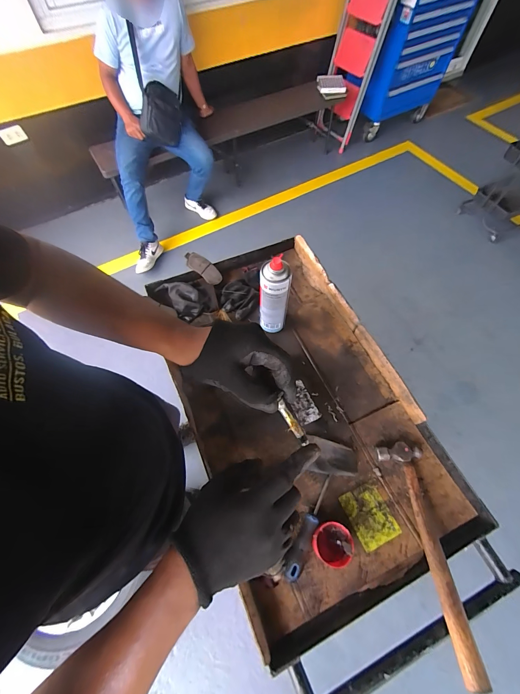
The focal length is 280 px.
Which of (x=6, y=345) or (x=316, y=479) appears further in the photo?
(x=316, y=479)

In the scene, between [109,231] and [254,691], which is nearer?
[254,691]

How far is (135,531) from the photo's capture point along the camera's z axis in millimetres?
383

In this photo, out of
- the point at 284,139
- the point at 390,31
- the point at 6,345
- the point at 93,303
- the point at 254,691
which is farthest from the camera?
the point at 284,139

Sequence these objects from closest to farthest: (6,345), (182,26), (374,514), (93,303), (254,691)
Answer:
(6,345) < (93,303) < (374,514) < (254,691) < (182,26)

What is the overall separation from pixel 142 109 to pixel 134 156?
22.8 cm

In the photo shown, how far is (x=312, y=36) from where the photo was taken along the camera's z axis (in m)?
1.85

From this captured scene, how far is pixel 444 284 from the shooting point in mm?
1846

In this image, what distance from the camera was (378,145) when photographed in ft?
7.37

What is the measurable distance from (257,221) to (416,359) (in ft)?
4.75

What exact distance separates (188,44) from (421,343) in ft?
6.61

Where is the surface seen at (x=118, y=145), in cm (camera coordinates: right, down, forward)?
(-78.4, -112.0, 156.9)

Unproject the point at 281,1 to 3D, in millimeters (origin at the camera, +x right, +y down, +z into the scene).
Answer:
(122, -1973, 1616)

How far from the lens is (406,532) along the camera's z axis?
53.6 centimetres

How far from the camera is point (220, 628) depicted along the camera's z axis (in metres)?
1.05

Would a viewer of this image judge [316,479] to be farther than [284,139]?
No

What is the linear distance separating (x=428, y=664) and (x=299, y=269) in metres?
1.45

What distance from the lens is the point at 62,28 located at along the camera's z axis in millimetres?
1398

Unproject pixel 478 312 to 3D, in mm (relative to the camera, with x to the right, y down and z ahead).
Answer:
(1322, -206, 1711)

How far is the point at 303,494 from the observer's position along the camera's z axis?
1.861 ft

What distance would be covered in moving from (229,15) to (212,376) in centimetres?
220.2

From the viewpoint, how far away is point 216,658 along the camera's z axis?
1.02 metres

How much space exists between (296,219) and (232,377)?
2.08 m
